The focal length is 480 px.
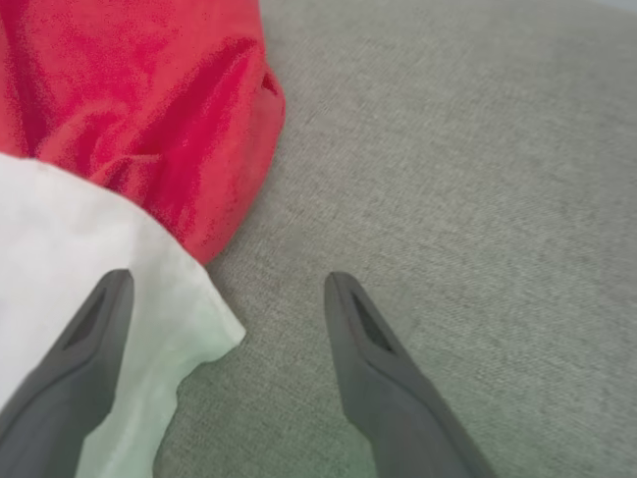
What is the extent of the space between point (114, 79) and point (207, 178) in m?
0.049

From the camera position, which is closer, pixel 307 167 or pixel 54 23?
pixel 54 23

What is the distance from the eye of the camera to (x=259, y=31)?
0.159 metres

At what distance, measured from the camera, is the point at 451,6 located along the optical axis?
26.9 cm

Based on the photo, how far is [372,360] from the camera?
0.289 ft

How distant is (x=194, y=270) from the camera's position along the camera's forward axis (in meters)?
0.128

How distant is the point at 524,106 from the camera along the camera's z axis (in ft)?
0.729

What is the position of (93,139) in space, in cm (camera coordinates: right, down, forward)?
(-6.9, -3.0, 13.9)

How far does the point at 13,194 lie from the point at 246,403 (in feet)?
0.300

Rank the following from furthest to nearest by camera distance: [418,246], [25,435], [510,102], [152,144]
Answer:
[510,102], [418,246], [152,144], [25,435]

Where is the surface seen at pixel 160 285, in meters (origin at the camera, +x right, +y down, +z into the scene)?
(-0.040, 0.012, 0.120)

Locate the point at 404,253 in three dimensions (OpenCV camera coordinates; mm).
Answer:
(29, 5, 179)

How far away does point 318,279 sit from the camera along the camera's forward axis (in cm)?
17.1

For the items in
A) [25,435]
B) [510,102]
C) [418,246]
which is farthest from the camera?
[510,102]

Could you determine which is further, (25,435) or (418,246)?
(418,246)

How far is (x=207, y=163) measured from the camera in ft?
0.480

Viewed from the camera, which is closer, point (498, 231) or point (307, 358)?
point (307, 358)

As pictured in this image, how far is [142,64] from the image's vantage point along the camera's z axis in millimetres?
150

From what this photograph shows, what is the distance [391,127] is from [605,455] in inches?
5.09

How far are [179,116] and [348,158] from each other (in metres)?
0.077

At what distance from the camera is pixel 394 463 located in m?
0.079

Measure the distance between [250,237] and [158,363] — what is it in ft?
0.205

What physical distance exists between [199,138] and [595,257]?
0.460 ft
